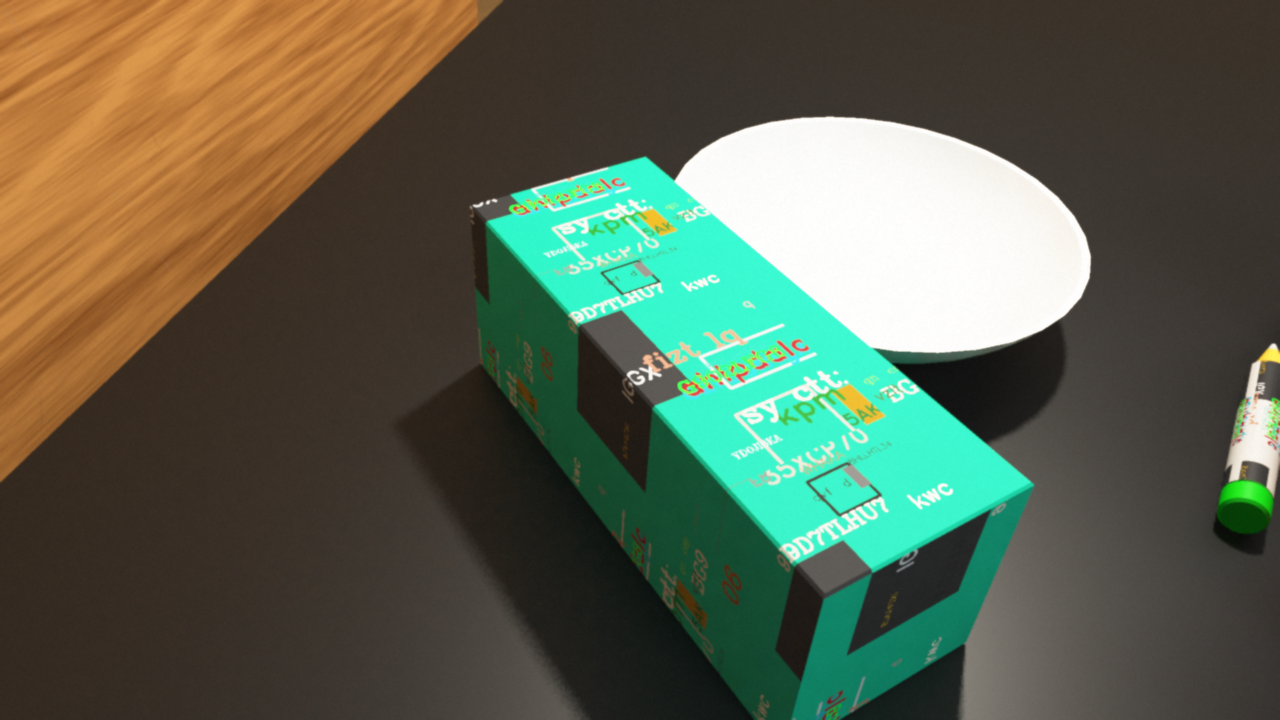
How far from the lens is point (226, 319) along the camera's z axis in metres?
0.420

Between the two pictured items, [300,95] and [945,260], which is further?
[300,95]

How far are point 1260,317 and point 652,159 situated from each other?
0.932 feet

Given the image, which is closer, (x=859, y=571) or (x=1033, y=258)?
(x=859, y=571)

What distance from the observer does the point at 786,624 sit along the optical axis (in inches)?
10.38

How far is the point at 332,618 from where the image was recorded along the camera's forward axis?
31.7 centimetres

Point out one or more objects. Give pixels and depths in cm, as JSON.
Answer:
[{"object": "marker", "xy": [1254, 450], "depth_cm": 37.0}, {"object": "box", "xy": [739, 441], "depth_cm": 28.1}]

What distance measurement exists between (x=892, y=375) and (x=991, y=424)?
11.1 cm

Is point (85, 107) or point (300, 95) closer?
point (85, 107)

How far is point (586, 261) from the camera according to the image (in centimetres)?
33.9

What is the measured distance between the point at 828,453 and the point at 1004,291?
200 mm

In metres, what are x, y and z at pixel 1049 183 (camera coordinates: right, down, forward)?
(0.206, -0.089, 0.532)

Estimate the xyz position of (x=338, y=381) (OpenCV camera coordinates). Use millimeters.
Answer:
(-113, 8, 396)

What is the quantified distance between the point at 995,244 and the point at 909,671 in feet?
0.736

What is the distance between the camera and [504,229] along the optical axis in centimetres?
35.0

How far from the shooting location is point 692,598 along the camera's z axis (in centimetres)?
30.8

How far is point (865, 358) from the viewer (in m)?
0.309

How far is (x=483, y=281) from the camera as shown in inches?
14.71
